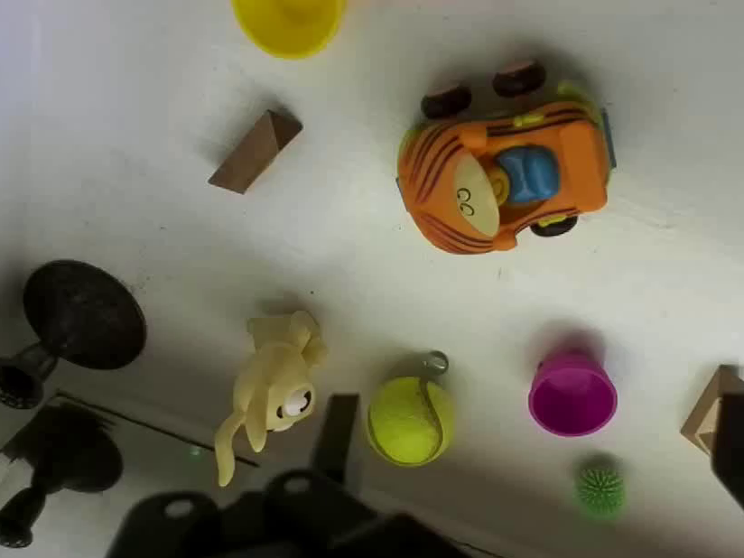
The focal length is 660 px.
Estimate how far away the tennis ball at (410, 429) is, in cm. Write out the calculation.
Physical span ≈ 6.4 cm
Edge pixels: (410, 376), (410, 467)
Span in the image = 467 − 376 = 91 px
Depth = focal length × physical span ÷ span in the image = 660 × 6.4 ÷ 91 = 46.4 cm
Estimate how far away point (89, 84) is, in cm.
41.4
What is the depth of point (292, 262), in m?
0.463
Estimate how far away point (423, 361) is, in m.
0.492
